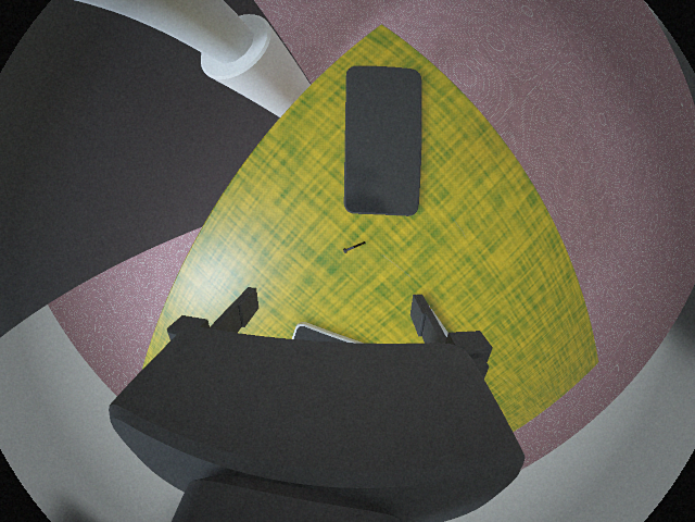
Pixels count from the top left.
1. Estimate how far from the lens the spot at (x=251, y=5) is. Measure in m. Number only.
0.297
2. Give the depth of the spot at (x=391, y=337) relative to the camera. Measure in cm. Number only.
29.8
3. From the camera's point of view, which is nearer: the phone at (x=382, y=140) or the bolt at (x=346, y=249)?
phone
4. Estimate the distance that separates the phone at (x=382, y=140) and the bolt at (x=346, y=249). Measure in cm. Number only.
11.7
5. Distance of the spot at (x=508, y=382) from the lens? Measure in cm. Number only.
32.0
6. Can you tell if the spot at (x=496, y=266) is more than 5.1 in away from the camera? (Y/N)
Y
